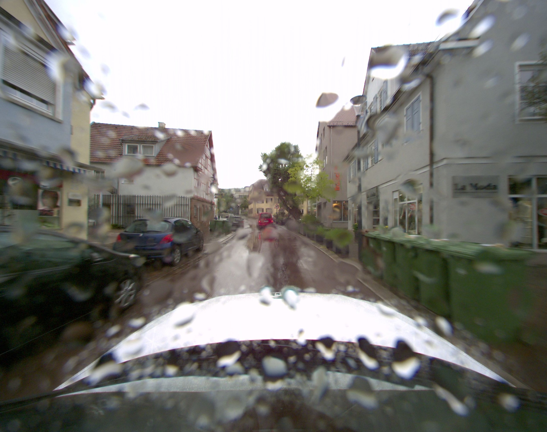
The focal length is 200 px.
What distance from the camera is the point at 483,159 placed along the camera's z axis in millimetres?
6028

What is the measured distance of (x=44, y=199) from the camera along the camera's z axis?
262 inches

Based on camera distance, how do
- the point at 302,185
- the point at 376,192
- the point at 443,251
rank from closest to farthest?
the point at 443,251 → the point at 376,192 → the point at 302,185

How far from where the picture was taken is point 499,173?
599cm

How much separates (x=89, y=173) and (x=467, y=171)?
1299cm

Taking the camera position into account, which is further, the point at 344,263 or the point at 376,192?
the point at 376,192

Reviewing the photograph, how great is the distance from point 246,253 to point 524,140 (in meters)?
9.33

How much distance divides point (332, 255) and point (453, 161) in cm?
460

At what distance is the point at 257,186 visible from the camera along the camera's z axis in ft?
209

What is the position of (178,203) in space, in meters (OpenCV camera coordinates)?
(-8.86, -1.02, 18.43)

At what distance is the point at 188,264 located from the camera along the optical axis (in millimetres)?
6471

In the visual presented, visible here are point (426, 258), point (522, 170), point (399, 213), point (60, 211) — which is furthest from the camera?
point (399, 213)

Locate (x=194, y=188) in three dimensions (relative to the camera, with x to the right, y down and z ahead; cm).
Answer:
(-781, -250, 1929)

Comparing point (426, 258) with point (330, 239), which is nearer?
point (426, 258)

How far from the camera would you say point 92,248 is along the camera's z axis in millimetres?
2937

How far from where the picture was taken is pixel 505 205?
19.7 feet

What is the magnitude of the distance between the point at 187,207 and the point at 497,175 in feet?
63.0

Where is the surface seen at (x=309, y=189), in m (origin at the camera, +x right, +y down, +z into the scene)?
(2.46, -1.91, 15.91)

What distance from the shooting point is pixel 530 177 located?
5.95 m

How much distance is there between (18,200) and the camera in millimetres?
6668

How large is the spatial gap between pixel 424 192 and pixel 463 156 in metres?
1.50

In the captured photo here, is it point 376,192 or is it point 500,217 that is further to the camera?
point 376,192

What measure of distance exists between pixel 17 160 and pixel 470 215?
1328cm
